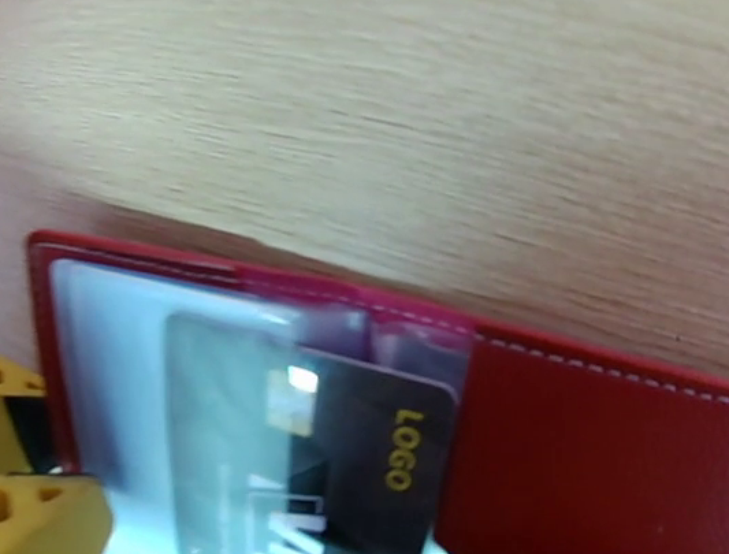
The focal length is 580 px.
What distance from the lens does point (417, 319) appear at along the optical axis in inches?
3.41

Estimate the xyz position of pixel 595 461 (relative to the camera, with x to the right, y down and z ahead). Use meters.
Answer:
(0.035, 0.027, 0.078)

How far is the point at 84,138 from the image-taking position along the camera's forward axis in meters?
0.116

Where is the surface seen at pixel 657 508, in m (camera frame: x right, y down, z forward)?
(0.046, 0.035, 0.075)

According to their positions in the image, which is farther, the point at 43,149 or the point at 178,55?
the point at 43,149

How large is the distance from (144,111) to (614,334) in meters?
0.095

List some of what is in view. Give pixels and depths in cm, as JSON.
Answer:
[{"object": "credit card", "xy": [356, 517], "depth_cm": 9.5}, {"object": "wooden counter", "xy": [383, 80], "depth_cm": 8.5}, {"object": "card holder", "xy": [616, 476], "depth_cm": 7.7}]

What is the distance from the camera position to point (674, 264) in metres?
0.074

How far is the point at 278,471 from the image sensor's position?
0.324 feet

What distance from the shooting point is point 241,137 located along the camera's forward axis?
0.323 ft

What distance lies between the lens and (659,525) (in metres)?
0.075

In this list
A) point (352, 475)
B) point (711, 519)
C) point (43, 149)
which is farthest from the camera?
point (43, 149)

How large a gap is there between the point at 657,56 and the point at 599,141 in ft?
0.051

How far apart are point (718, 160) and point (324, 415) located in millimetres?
73

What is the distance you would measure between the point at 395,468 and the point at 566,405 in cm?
2.9

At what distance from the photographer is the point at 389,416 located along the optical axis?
0.088 meters

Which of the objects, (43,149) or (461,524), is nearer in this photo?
(461,524)

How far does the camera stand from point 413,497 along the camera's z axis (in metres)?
0.090
